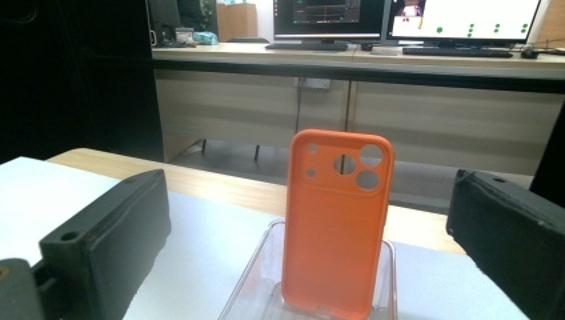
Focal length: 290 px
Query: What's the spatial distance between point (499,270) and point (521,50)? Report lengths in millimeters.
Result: about 1706 millimeters
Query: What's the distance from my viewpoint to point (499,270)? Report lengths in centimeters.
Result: about 7.4 centimeters
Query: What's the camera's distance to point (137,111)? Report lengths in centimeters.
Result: about 133.8 centimeters
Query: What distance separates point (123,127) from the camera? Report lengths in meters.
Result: about 1.409 meters
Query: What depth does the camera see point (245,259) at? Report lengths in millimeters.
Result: about 303 millimeters
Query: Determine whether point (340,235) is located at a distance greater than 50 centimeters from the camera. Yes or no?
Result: no
